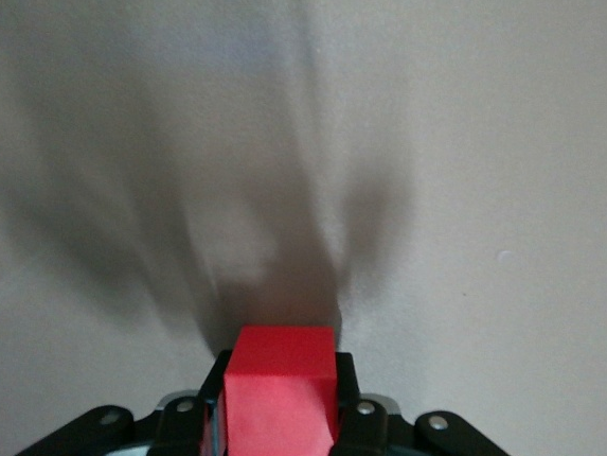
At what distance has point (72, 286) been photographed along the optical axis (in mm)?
155

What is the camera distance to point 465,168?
14.7cm

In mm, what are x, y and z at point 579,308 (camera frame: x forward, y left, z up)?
(169, -117, -34)

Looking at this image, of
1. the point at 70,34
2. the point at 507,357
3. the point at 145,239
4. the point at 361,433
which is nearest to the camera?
the point at 361,433

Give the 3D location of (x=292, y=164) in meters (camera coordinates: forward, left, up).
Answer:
(0.144, 0.004, 0.022)

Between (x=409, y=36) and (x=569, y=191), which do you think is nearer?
(x=409, y=36)

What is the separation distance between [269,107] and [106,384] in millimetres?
131

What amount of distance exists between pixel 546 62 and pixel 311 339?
0.124m

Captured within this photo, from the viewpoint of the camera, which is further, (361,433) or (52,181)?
(52,181)

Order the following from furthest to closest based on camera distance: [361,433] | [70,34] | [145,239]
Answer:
[145,239] > [70,34] > [361,433]

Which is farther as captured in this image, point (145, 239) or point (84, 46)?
point (145, 239)

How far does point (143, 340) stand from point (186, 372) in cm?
2.3

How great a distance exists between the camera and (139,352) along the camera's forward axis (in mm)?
166

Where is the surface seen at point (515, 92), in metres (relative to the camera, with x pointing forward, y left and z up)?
(0.139, -0.072, 0.046)

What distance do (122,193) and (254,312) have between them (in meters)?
0.066

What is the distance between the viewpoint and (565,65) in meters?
0.136

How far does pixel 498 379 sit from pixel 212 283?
0.133 m

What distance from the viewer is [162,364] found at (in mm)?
169

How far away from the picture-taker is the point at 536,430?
191 mm

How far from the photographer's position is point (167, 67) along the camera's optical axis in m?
0.129

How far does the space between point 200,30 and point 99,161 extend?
0.181 feet

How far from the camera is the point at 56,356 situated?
165 mm

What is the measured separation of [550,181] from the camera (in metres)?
0.150
